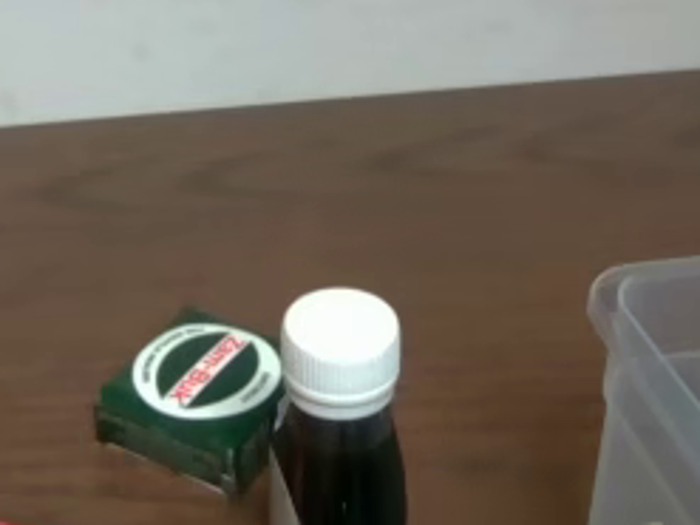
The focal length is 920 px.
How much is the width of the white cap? 2.8 cm
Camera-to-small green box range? 33.5 cm
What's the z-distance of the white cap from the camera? 22.5 cm
